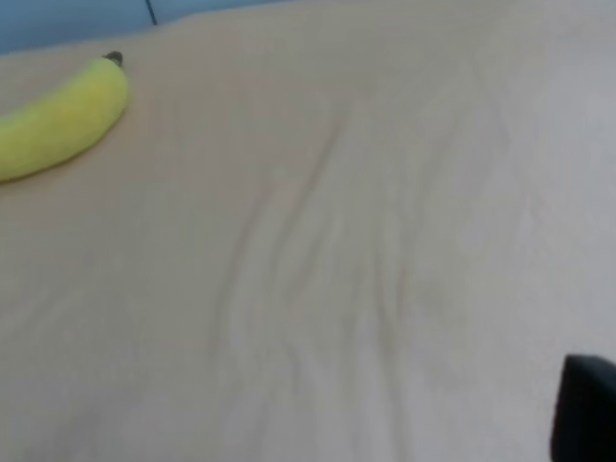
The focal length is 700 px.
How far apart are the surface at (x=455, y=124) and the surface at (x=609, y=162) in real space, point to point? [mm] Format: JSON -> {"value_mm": 108}
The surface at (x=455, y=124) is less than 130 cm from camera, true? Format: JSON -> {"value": true}
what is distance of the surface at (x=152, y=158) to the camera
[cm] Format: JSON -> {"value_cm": 54.2}
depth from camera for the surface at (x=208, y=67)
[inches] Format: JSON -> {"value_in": 23.7}
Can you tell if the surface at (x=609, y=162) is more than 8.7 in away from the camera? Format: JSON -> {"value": true}
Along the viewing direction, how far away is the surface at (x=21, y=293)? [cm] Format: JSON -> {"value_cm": 47.5}
